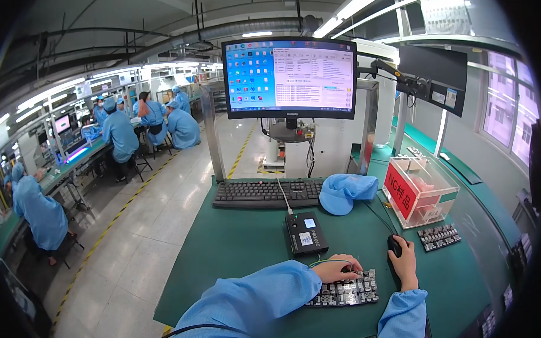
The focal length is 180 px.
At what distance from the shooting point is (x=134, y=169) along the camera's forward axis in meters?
2.320

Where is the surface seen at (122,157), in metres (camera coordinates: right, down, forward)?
(-1.948, -0.140, 1.835)

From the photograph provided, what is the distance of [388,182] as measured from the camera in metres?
0.659

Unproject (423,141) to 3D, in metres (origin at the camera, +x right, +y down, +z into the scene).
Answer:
(1.297, -0.224, 1.144)

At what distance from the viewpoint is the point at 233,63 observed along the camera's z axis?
1.656ft

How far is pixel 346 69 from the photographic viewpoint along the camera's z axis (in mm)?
488

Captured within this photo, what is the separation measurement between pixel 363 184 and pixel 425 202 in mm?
303

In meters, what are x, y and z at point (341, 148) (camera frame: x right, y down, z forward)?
(0.423, -0.118, 1.032)

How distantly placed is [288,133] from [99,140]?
8.004ft

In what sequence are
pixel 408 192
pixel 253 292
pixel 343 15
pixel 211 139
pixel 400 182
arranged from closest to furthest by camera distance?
pixel 253 292 < pixel 408 192 < pixel 400 182 < pixel 211 139 < pixel 343 15

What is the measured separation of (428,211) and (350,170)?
629mm

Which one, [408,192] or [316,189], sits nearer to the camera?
[408,192]

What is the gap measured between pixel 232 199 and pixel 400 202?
25.22 inches

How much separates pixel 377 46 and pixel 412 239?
0.981m

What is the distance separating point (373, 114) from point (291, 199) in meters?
0.457

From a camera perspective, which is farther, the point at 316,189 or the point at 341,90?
the point at 316,189

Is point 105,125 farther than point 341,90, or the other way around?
point 105,125

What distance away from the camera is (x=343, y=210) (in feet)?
1.931

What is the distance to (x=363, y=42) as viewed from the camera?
746 millimetres

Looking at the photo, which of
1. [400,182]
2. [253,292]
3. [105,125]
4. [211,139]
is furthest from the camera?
[105,125]

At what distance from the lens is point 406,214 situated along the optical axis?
50.1 centimetres

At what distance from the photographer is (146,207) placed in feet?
5.369

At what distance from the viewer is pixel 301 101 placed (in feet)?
1.845
